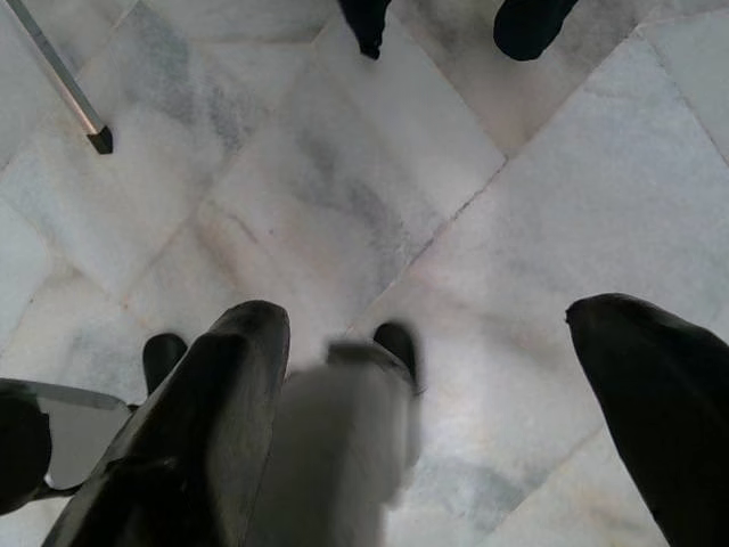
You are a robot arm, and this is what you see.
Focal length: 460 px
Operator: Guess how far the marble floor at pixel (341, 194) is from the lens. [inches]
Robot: 25.1 in
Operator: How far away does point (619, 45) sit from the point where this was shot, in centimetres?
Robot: 59.8 cm
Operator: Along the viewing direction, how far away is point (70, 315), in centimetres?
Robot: 67.8 cm
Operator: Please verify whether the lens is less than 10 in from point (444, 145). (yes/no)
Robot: no
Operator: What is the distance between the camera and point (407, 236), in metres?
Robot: 0.626 m
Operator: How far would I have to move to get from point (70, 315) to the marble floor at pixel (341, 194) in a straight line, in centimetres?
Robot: 44.1 cm
